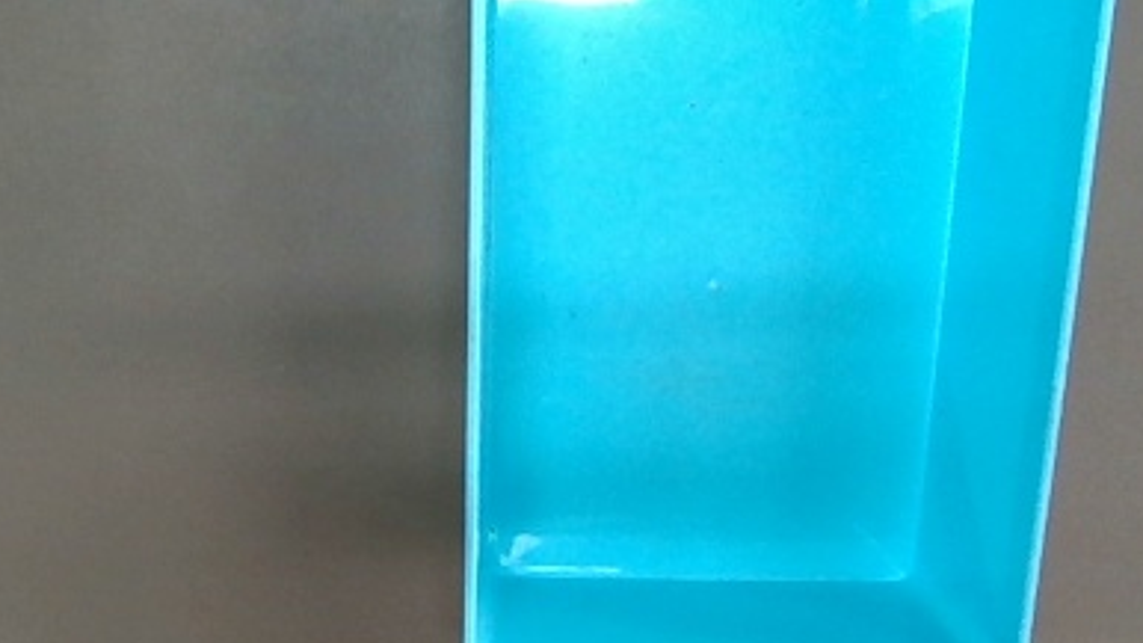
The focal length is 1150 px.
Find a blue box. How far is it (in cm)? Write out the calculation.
Position in the image: (786, 137)
Edge pixels: (471, 292), (1072, 298)
Size in pixels = √((1072 - 471)² + (298 - 292)²) = 601 px
Actual size ≈ 25.6 cm
Distance from the camera = focal length · actual size / size in pixels = 1150 · 25.6 / 601 = 49.0 cm
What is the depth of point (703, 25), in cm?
52.2
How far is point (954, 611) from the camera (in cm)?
52.9
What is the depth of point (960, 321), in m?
0.53
